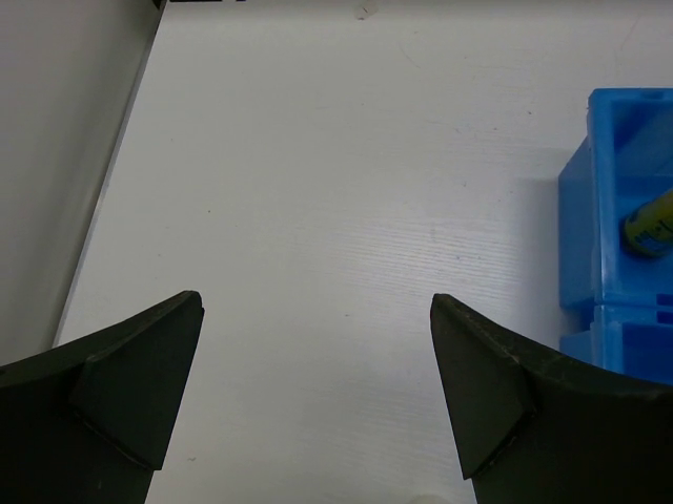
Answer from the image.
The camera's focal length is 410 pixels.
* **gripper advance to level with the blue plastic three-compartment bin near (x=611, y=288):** 6.4 cm
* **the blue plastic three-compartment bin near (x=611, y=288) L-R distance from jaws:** right by 17.9 cm
